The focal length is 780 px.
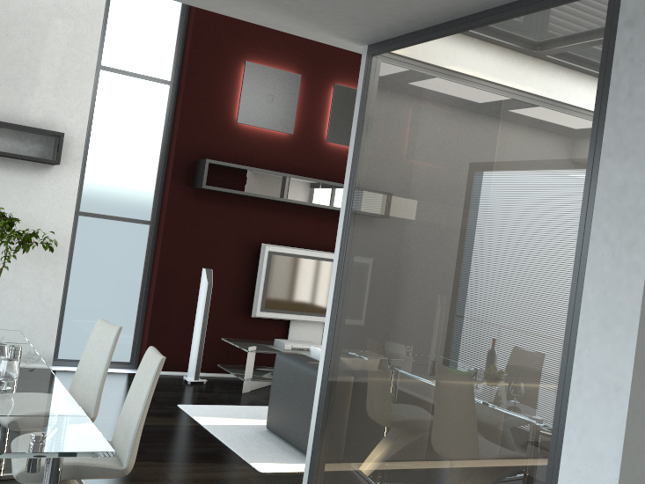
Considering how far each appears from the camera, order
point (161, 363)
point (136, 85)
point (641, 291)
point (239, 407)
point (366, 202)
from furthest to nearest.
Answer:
point (136, 85)
point (239, 407)
point (366, 202)
point (161, 363)
point (641, 291)

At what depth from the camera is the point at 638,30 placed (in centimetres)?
260

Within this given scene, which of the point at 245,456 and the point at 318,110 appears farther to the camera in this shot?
the point at 318,110

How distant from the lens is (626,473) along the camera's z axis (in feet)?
8.14

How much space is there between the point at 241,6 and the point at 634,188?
217 centimetres

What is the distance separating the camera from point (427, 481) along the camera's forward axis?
3331mm

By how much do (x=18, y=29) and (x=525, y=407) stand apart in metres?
6.35

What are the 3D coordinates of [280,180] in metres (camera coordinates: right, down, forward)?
(-0.45, -0.66, 8.43)

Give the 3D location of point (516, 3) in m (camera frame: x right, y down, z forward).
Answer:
(0.80, -0.99, 3.18)

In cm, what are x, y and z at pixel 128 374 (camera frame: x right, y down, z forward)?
(-196, 134, 802)

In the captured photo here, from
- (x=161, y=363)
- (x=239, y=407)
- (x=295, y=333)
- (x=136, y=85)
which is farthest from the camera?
(x=295, y=333)

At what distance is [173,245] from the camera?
8229mm

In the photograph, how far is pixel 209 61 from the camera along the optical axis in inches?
326

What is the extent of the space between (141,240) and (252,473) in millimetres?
3673

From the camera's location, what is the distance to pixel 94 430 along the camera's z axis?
10.3 feet

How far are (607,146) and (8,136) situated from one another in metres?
5.92

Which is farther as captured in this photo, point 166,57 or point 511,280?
point 166,57

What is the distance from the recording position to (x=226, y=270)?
853 cm

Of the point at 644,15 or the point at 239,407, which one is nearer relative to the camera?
the point at 644,15

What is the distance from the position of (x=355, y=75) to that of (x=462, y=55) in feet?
18.9

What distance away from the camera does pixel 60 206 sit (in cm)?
768

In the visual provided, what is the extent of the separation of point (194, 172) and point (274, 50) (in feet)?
5.40

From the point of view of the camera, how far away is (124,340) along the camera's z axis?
8.28 m
